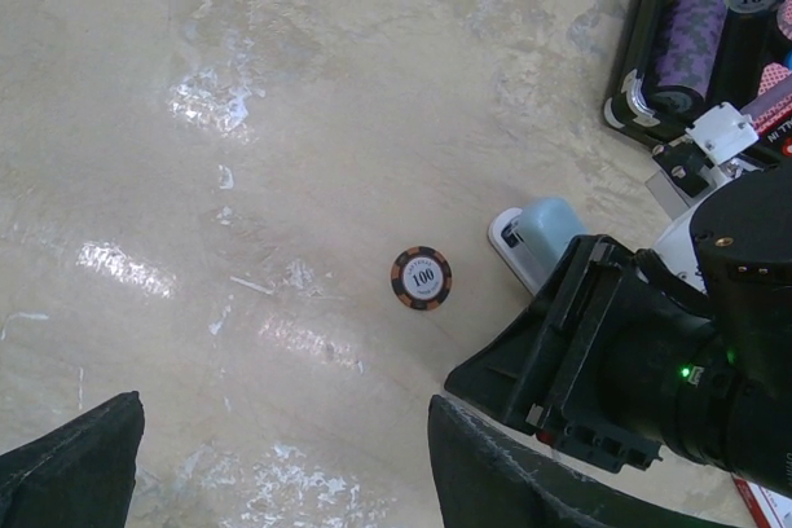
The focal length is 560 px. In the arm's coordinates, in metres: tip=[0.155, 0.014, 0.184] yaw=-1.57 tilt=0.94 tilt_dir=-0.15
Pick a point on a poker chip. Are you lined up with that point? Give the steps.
Poker chip: at (418, 271)
Where the gripper would land if it went straight down: (237, 382)
Error right in the picture ~ 0.111 m
Error up in the picture ~ 0.068 m
Picture right, in the arm's axes = (cos(yaw), sin(yaw)) = (cos(-1.57), sin(-1.57)) = (0.001, -1.000)
Picture up, in the arm's axes = (-sin(yaw), cos(yaw)) = (1.000, 0.001)
Move = error right * picture right + error up * picture up = 0.111 * (0.001, -1.000) + 0.068 * (1.000, 0.001) = (0.068, -0.111) m
New position = tip + move = (0.155, 0.014) + (0.068, -0.111) = (0.223, -0.097) m
Length of the move = sqrt(0.068**2 + (-0.111)**2) = 0.130 m
Lined up (within 0.02 m)? 0.130 >= 0.02, so no
